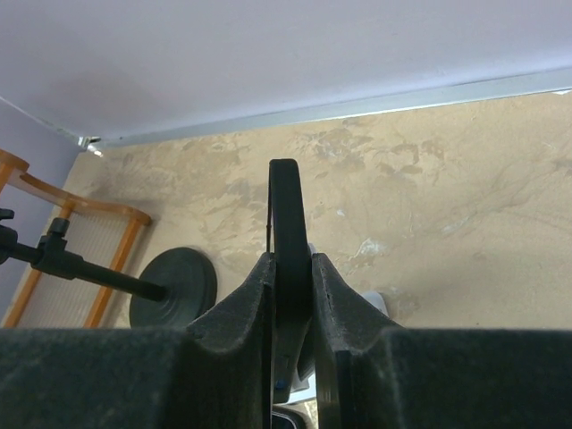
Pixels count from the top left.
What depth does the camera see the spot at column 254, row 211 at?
Approx. 41.4 cm
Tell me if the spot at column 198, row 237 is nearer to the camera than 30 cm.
No
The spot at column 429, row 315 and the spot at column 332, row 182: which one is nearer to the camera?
The spot at column 429, row 315
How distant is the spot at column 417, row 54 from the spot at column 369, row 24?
Approx. 5.5 cm
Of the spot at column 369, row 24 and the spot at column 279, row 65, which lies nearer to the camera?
The spot at column 369, row 24
